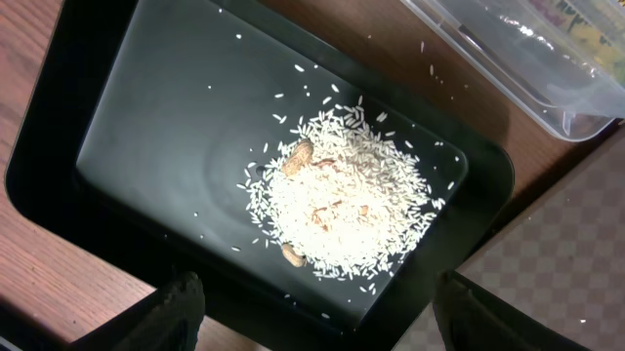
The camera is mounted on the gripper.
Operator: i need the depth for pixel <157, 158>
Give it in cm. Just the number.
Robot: 22.9
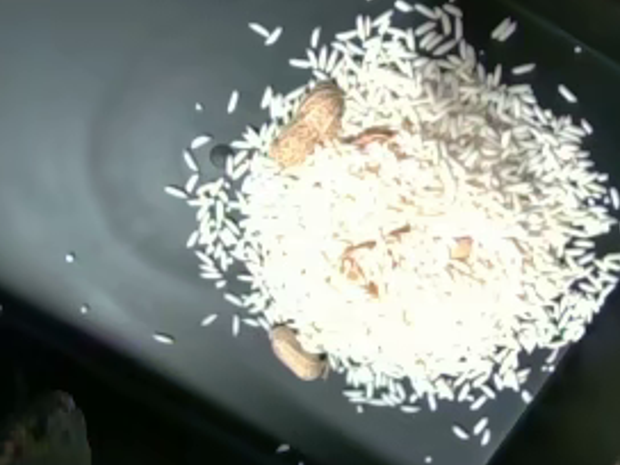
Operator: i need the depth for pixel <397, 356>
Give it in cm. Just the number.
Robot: 23.7
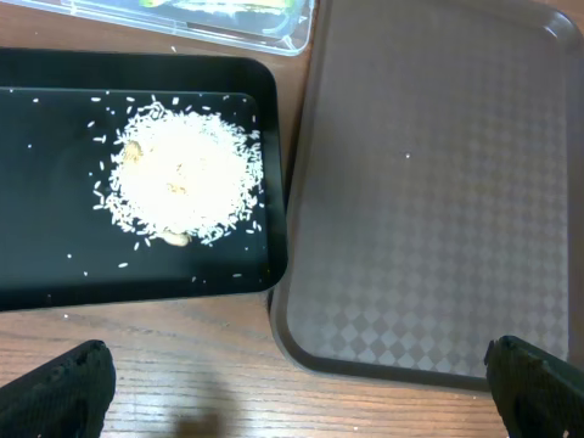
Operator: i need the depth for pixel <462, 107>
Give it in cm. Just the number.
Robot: 39.2
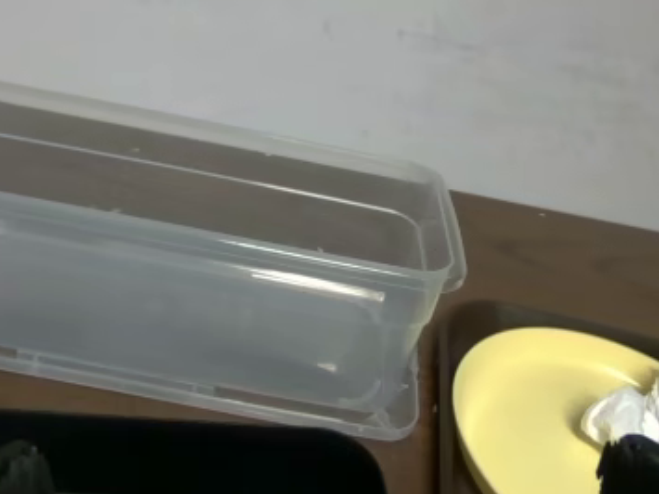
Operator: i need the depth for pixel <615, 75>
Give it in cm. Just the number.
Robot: 55.6
